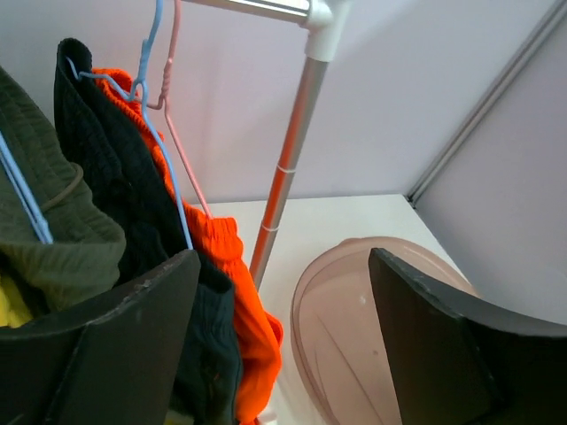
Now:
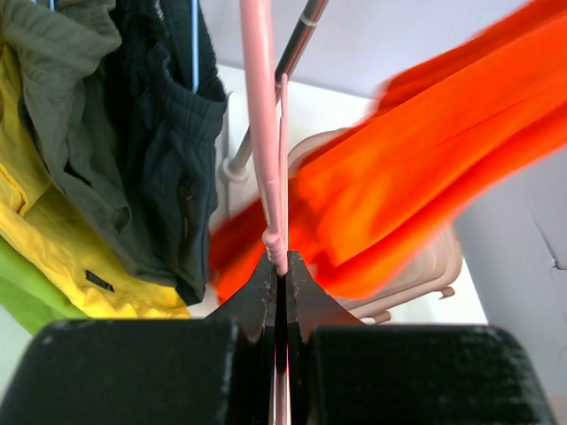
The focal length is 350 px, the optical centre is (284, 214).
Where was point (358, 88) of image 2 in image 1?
[347, 189]
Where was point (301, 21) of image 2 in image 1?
[279, 169]
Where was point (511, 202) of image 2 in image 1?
[539, 268]
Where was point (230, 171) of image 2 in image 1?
hidden
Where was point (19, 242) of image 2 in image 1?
out of view
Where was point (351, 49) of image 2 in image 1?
[330, 158]
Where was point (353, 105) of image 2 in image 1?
[346, 206]
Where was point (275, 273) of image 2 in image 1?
on the gripper
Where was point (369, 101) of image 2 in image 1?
[360, 198]
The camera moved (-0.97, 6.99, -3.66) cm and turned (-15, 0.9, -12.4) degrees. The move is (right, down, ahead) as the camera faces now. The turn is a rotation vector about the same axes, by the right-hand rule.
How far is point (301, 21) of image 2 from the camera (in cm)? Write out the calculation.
In image 1: (279, 169)
Lens distortion: small
With the camera's turn undone = (279, 169) rotated by (15, -0.9, 12.4) degrees = (294, 70)
Shift in y = 70 - 21 = 49 px
Pixels from centre = 70 - 214 = -144 px
Depth = (focal length * move down - pixels from centre * move ahead) / shift = (350 * 6.99 - (-144) * (-3.66)) / 49 = (2446.5 - 527.04) / 49 = 1919.46 / 49 = 39.2 cm
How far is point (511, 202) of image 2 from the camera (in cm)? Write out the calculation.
In image 1: (539, 268)
Lens distortion: too large to triangulate
Depth by eye ≈ 87.8 cm
